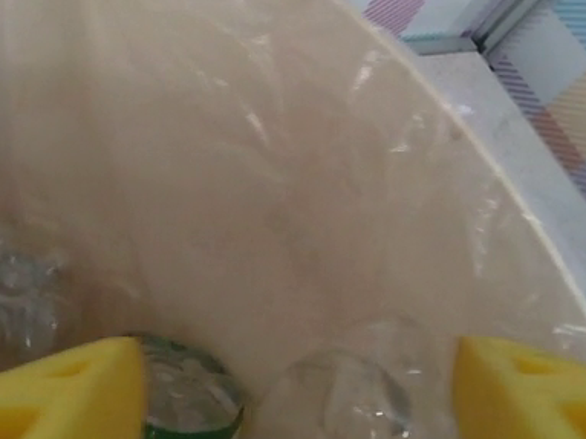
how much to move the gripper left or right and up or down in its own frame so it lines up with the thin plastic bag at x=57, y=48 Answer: 2.6in left, 0.9in up
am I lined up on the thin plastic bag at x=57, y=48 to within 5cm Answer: no
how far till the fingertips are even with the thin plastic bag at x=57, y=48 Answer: 3.8in
